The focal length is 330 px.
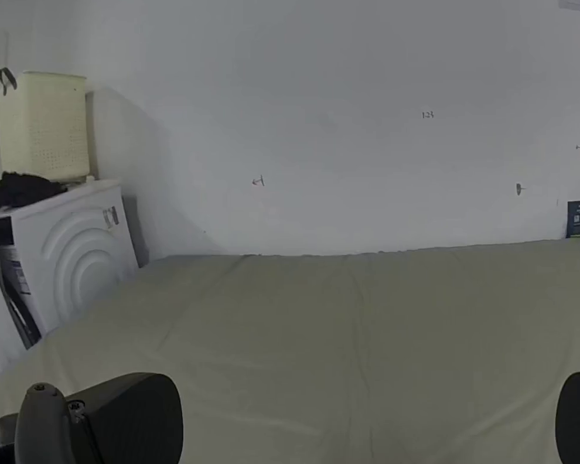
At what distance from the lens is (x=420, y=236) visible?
1.166 meters

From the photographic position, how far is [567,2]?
2.396 ft

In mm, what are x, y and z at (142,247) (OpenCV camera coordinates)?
(-725, 80, 1557)

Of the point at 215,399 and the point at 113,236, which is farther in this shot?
the point at 113,236

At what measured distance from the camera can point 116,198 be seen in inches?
51.53

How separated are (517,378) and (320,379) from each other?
0.346m

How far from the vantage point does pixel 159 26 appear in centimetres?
122.3

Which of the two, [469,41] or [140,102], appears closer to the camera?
[469,41]

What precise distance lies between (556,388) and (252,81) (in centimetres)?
129.1

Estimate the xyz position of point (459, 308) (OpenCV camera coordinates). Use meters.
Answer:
(0.381, 0.184, 0.685)

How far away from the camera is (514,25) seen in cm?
84.0

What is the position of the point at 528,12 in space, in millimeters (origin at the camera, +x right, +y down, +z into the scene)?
(818, -813, 803)

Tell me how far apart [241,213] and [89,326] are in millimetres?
721

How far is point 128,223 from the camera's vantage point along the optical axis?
154.4cm

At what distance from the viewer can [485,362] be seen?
0.496m

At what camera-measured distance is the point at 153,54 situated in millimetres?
1267

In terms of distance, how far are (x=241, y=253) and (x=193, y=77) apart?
74.8 centimetres

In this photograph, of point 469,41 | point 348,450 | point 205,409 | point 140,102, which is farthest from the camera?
point 140,102

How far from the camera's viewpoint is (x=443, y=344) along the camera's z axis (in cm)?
58.1

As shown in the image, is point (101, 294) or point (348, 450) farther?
point (101, 294)

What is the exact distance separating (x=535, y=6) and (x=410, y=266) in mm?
1081

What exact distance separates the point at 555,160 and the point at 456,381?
985mm

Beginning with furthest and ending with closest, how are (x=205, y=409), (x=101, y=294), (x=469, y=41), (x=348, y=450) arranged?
(x=101, y=294) → (x=469, y=41) → (x=205, y=409) → (x=348, y=450)
